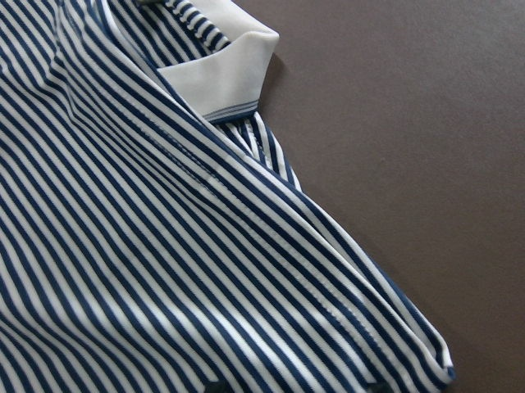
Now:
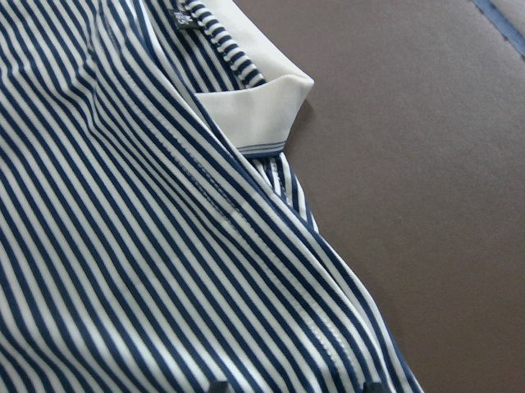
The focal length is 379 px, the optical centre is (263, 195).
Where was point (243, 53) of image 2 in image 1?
[205, 19]
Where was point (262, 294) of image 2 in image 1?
[248, 251]
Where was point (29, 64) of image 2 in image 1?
[7, 66]
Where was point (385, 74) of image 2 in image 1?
[355, 15]
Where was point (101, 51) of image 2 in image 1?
[65, 41]
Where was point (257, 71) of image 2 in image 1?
[222, 34]
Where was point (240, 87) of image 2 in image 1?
[207, 53]
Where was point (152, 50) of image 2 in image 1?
[109, 31]
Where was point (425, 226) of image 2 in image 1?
[409, 163]
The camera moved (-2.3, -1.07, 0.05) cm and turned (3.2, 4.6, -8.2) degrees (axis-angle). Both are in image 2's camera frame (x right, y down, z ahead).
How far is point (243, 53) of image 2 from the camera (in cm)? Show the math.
Same point in image 1: (205, 19)
Lens distortion: small
Without the rotation = (205, 19) rotated by (-3.2, -4.6, 8.2) degrees = (199, 34)
Shift in x = 199 - 243 = -44 px
Pixels from centre = 199 - 263 = -64 px
Depth = (focal length × move right - pixels from centre × move ahead) / shift = (379 × (-2.3) - (-64) × 0.05) / (-44) = (-871.7 - (-3.2)) / (-44) = -868.5 / (-44) = 19.7 cm
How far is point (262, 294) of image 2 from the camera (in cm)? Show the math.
Same point in image 1: (248, 251)
Lens distortion: small
Without the rotation = (248, 251) rotated by (-3.2, -4.6, 8.2) degrees = (208, 268)
Shift in x = 208 - 262 = -54 px
Pixels from centre = 208 - 263 = -55 px
Depth = (focal length × move right - pixels from centre × move ahead) / shift = (379 × (-2.3) - (-55) × 0.05) / (-54) = (-871.7 - (-2.75)) / (-54) = -868.95 / (-54) = 16.1 cm
